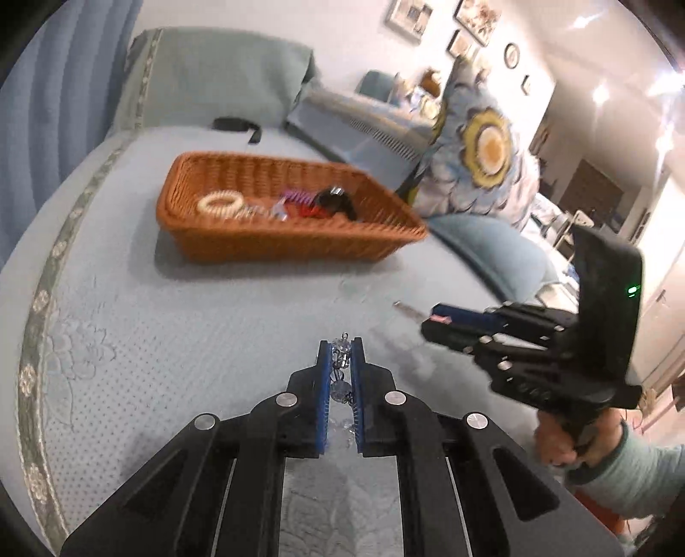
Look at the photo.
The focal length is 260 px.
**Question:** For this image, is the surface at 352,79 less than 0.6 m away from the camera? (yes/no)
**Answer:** No

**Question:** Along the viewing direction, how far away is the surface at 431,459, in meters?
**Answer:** 0.05 m

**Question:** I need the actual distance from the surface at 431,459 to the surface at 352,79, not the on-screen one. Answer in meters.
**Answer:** 1.62 m

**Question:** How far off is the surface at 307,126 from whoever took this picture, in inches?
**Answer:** 34 in

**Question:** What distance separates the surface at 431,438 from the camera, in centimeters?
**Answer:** 6 cm

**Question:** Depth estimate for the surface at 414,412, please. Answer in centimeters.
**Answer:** 7 cm

